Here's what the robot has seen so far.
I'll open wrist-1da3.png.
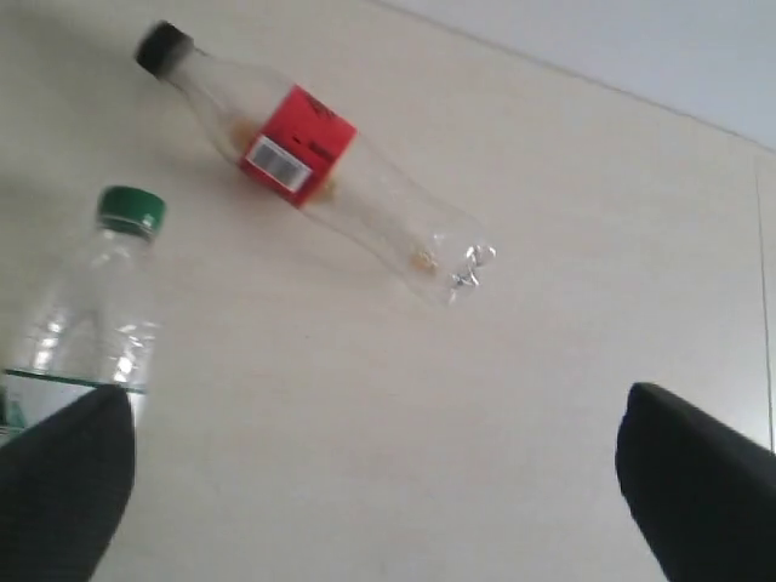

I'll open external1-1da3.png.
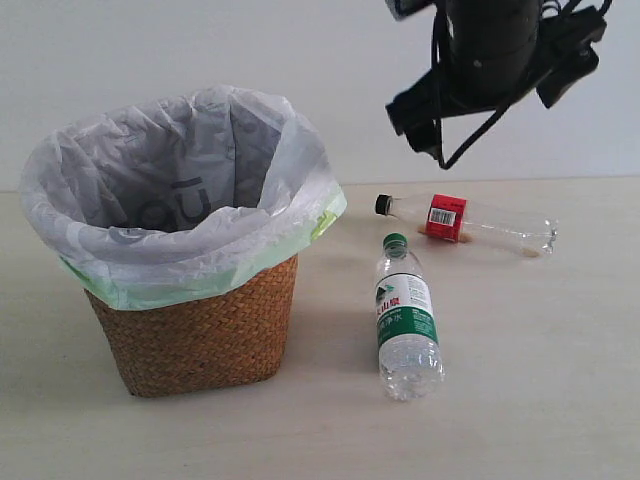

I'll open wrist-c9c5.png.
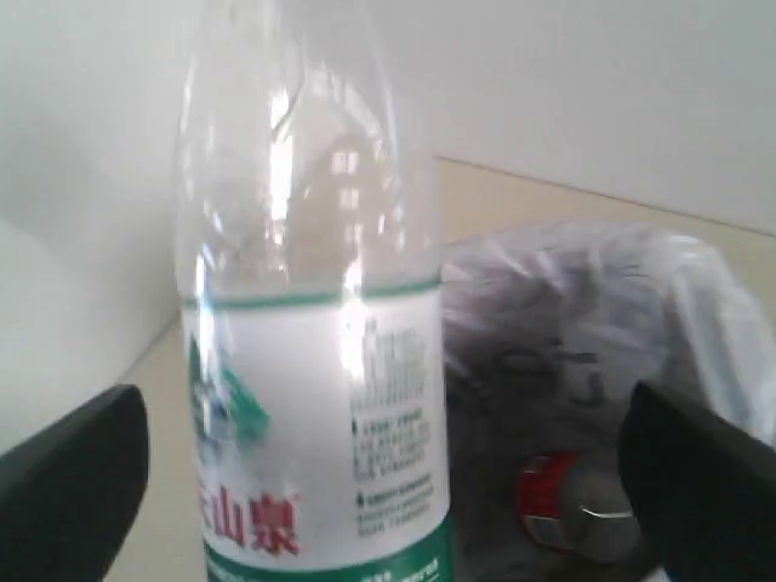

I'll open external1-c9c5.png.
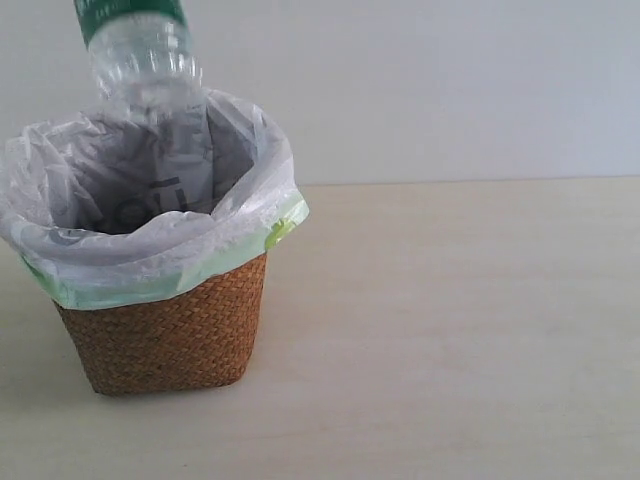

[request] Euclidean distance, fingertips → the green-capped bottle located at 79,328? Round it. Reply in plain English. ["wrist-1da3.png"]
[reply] Distance from the claw tips to the green-capped bottle located at 79,328 is estimated at 10 in.
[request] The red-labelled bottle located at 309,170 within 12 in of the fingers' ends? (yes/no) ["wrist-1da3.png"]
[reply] Yes
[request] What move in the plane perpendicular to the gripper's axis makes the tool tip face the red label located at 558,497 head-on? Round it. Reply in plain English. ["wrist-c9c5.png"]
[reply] To line the gripper up with the red label located at 558,497, it should move 4 in to the right and 6 in down.
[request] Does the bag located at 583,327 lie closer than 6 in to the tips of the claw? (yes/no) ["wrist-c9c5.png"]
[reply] No
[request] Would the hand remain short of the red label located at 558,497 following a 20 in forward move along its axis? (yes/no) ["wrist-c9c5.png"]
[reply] No
